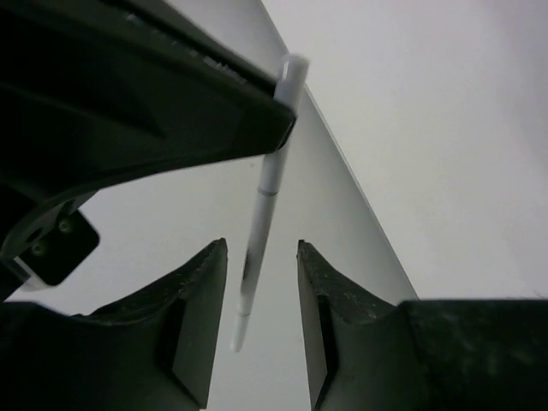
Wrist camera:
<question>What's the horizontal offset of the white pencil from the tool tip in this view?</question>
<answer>right: 1.0 cm</answer>
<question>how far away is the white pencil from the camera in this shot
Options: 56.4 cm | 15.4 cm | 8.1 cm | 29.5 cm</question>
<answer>8.1 cm</answer>
